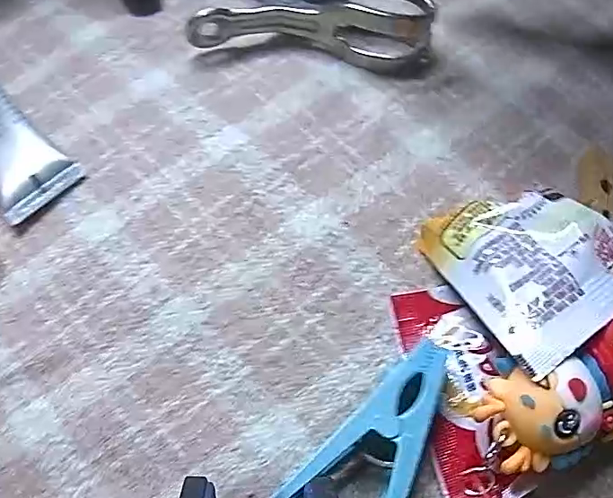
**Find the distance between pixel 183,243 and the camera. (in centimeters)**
15.3 cm

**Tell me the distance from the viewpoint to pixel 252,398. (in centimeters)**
13.4 cm

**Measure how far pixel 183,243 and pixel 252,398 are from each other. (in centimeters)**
4.9 cm

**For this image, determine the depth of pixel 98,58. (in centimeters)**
18.9 cm

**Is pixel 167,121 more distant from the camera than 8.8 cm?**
yes

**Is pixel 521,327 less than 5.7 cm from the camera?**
no

